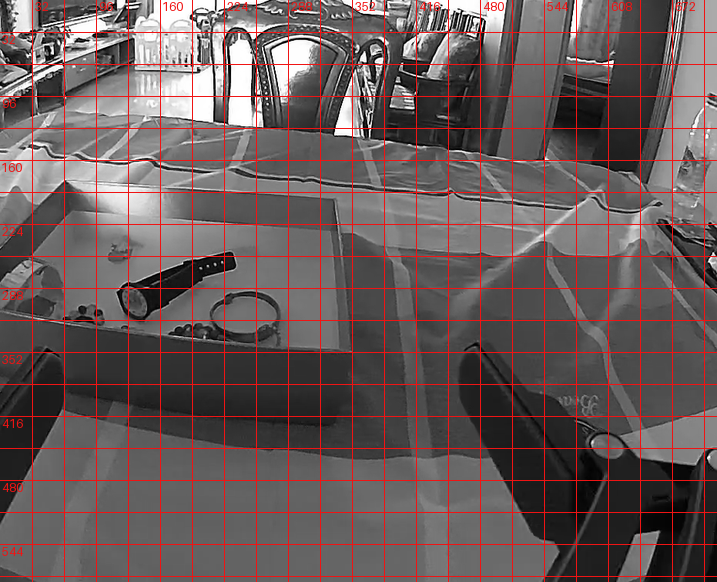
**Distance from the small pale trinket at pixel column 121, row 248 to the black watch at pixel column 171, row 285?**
97 mm

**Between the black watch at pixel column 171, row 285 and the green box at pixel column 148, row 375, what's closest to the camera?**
the green box

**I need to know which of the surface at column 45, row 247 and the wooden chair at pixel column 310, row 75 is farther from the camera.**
the wooden chair at pixel column 310, row 75

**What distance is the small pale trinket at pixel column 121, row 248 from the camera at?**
428 mm

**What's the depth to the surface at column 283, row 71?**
1005 mm

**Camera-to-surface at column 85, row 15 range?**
3545 mm

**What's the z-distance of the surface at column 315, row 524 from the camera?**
261 mm

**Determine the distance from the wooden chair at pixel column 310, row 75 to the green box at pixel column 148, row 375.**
917 mm

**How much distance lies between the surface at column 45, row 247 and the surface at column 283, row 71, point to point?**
801 mm

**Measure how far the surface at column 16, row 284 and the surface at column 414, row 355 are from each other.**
323 mm

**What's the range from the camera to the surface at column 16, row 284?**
290 mm

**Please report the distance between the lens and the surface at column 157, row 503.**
250 mm

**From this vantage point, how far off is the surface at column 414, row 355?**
394 mm

